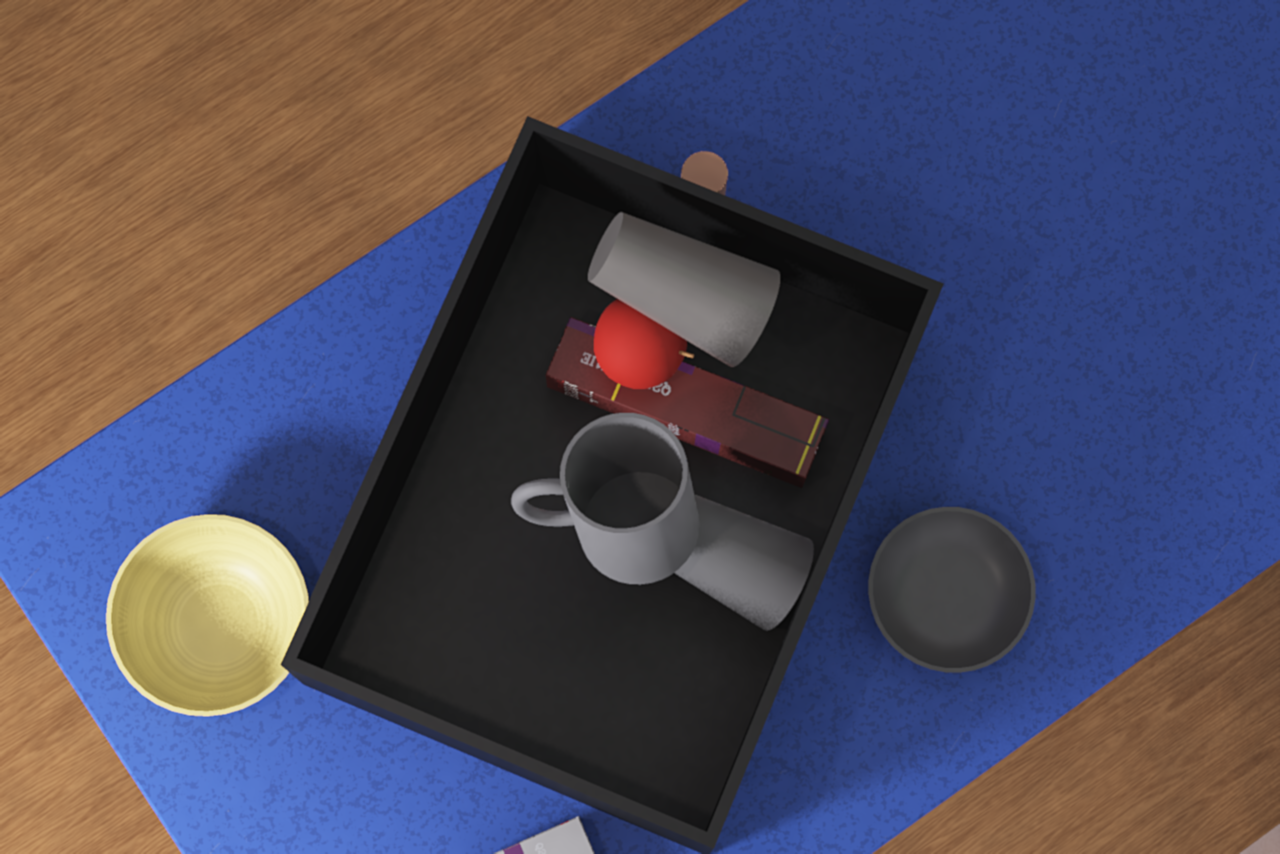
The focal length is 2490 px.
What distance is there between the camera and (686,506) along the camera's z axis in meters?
1.560

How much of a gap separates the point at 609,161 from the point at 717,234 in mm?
104

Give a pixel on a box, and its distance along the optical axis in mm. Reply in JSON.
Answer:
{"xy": [697, 409], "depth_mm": 1708}

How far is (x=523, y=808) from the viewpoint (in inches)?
66.60

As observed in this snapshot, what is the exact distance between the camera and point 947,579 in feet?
5.650

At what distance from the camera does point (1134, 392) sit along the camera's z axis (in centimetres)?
175.5

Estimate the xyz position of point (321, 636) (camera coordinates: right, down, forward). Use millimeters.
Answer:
(-211, 139, 1651)

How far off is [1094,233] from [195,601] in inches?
26.97

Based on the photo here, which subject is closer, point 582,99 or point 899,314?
point 899,314

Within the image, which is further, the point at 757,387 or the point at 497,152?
the point at 497,152

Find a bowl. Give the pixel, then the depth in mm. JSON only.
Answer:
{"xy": [205, 614], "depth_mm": 1714}

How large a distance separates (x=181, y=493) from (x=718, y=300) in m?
0.411

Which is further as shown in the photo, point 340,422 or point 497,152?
point 497,152

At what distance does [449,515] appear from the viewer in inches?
68.12

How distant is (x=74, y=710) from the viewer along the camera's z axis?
2.393 meters

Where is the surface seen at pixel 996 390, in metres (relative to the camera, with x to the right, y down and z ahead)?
(0.251, -0.026, 1.755)

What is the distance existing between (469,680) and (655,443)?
23.8cm

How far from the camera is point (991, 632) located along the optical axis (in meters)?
1.711

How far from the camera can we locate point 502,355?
1754mm
